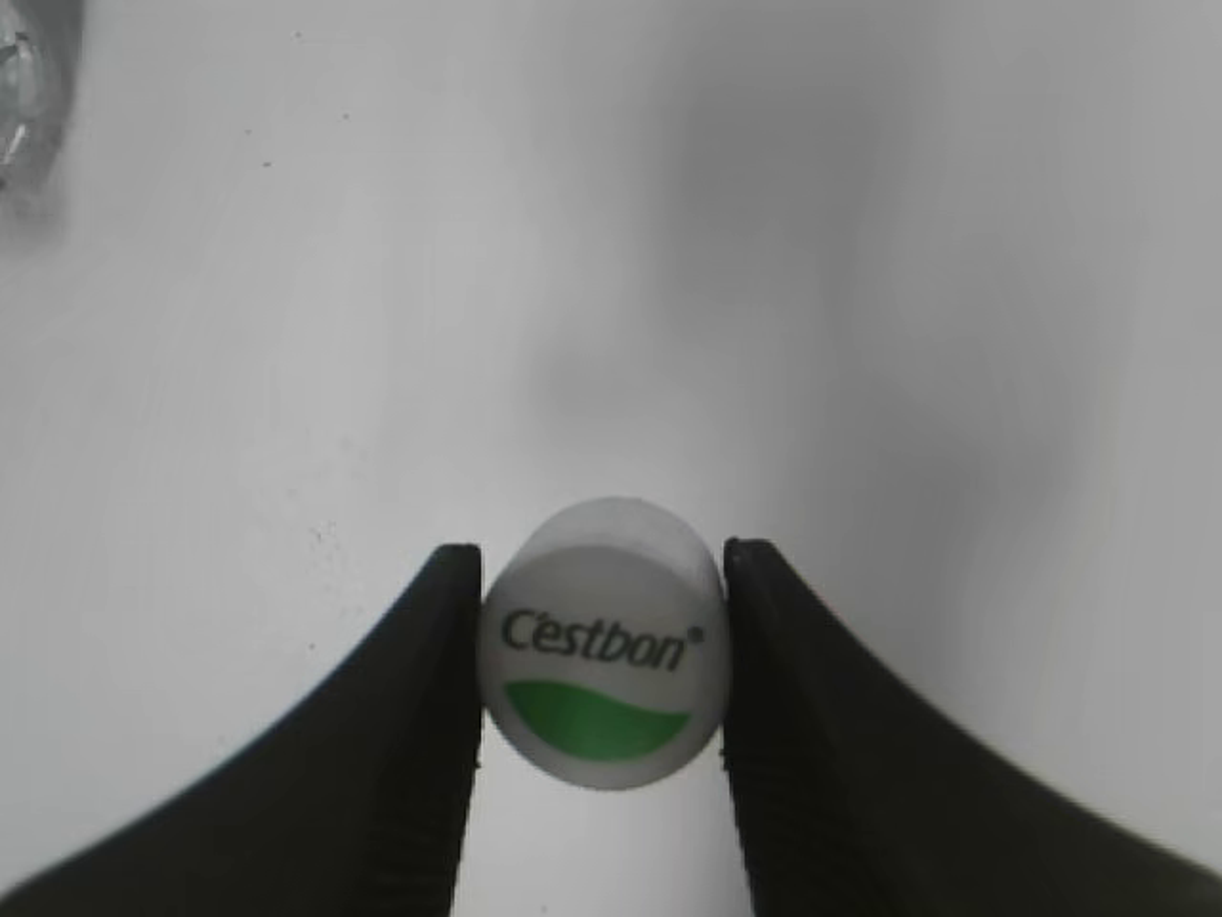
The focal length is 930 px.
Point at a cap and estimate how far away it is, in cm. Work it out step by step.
Pixel: (602, 667)
Opposite edges: (604, 499), (604, 789)
Size in pixels = 789 - 499 = 290 px
Physical size ≈ 3.7 cm
Distance from the camera = focal length * physical size / size in pixels = 930 * 3.7 / 290 = 11.9 cm
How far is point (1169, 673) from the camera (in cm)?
21.6
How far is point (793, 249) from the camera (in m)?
0.200
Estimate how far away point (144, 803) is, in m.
0.232
